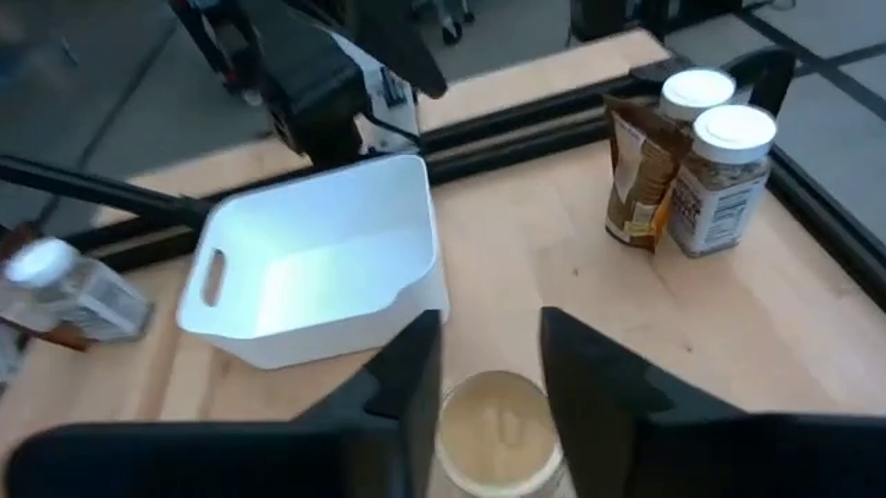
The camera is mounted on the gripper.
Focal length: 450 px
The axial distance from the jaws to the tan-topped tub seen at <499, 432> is 5.9 cm.
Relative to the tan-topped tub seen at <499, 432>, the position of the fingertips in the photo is higher.
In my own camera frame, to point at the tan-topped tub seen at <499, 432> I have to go down.
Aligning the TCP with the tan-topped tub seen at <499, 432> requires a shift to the right.
